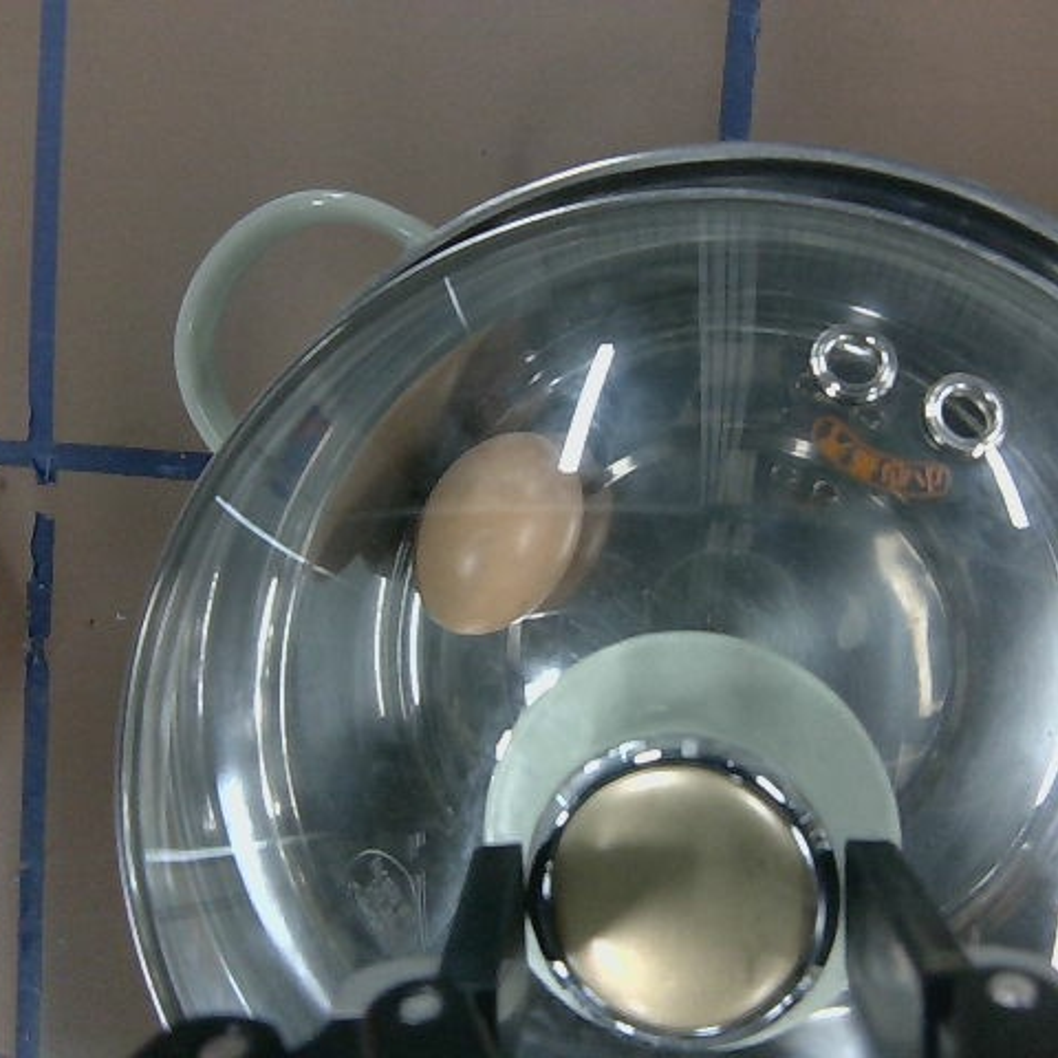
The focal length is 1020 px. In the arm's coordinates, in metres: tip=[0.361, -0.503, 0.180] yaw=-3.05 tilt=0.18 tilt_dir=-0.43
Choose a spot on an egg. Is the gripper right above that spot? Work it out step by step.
Egg: pixel (501, 519)
Spot straight below the gripper: (684, 905)
Gap right in the image ≈ -0.056 m
Gap up in the image ≈ 0.061 m
Image right, in the arm's axes = (cos(yaw), sin(yaw)) = (cos(-3.05), sin(-3.05)) = (-0.996, -0.091)
Image up, in the arm's axes = (-sin(yaw), cos(yaw)) = (0.091, -0.996)
Move = gap right × image right + gap up × image up = -0.056 × (-0.996, -0.091) + 0.061 × (0.091, -0.996) = (0.061, -0.056) m
Target = tip + move = (0.361, -0.503) + (0.061, -0.056) = (0.422, -0.559) m
Length of the move = √(0.061² + (-0.056)²) = 0.083 m
Lined up (within 0.02 m)? 0.083 ≥ 0.02, so no
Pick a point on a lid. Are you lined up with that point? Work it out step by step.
Lid: pixel (829, 413)
Spot straight below the gripper: (684, 905)
Gap right in the image ≈ 0.030 m
Gap up in the image ≈ 0.088 m
Image right, in the arm's axes = (cos(yaw), sin(yaw)) = (cos(-3.05), sin(-3.05)) = (-0.996, -0.091)
Image up, in the arm's axes = (-sin(yaw), cos(yaw)) = (0.091, -0.996)
Move = gap right × image right + gap up × image up = 0.030 × (-0.996, -0.091) + 0.088 × (0.091, -0.996) = (-0.022, -0.090) m
Target = tip + move = (0.361, -0.503) + (-0.022, -0.090) = (0.339, -0.593) m
Length of the move = √((-0.022)² + (-0.090)²) = 0.093 m
Lined up (within 0.02 m)? 0.093 ≥ 0.02, so no
